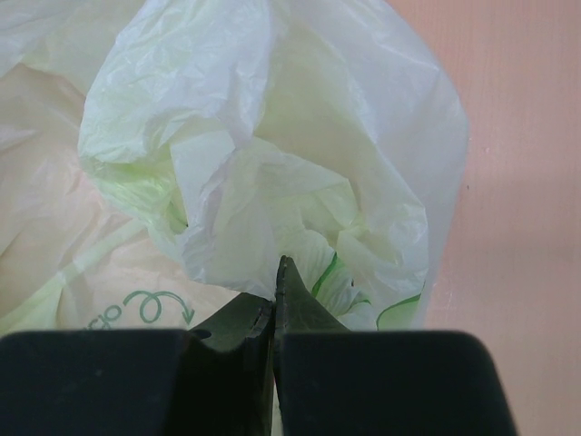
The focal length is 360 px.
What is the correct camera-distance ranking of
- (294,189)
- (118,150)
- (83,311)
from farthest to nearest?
(83,311)
(294,189)
(118,150)

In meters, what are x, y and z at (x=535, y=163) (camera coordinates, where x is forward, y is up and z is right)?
(0.184, 0.030, 0.126)

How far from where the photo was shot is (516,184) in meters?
0.185

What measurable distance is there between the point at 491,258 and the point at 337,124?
0.108m

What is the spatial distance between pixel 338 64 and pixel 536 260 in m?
0.146

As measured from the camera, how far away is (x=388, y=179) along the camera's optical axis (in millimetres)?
181

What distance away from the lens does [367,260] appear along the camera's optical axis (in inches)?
6.92

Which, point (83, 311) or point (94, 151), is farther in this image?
point (83, 311)

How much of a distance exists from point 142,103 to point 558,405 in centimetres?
25.8

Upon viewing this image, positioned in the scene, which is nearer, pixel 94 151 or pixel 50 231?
pixel 94 151

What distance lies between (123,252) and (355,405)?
21.6 centimetres

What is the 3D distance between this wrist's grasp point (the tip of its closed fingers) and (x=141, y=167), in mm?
71

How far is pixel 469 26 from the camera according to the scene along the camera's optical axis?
0.182 m

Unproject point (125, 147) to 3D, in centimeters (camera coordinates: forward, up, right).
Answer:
(13.9, 2.8, -6.5)

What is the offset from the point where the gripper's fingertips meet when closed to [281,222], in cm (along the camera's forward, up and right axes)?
(2.1, 1.8, 0.0)

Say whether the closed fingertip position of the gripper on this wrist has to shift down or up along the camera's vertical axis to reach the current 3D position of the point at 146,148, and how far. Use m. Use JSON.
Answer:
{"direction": "up", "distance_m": 0.047}

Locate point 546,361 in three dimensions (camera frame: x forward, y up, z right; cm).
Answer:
(19.3, -7.6, 13.8)

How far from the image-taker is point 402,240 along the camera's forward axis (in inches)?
6.97

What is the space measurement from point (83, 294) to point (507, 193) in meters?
0.250

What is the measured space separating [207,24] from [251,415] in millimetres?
144

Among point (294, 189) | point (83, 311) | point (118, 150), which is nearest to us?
point (118, 150)

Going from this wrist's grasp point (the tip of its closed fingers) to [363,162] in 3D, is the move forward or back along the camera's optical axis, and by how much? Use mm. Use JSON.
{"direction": "forward", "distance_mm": 35}

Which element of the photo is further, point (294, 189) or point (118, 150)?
point (294, 189)

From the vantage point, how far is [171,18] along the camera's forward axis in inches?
5.71

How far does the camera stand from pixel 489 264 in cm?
19.0

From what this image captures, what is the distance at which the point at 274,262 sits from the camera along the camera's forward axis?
0.436ft

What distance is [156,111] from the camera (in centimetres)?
13.8
